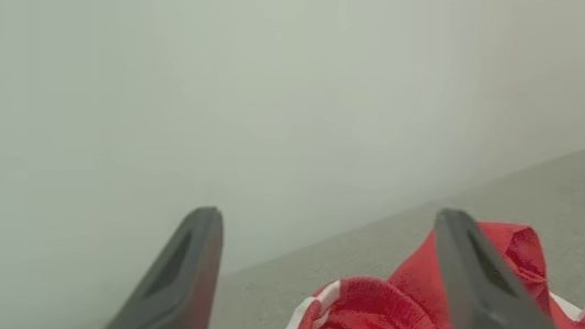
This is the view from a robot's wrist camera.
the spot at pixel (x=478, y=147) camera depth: 72 centimeters
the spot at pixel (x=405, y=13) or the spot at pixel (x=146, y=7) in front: the spot at pixel (x=146, y=7)
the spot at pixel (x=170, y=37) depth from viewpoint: 49 centimeters
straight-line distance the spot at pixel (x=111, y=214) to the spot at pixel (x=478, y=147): 48 centimeters
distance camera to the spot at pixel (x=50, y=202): 48 centimeters
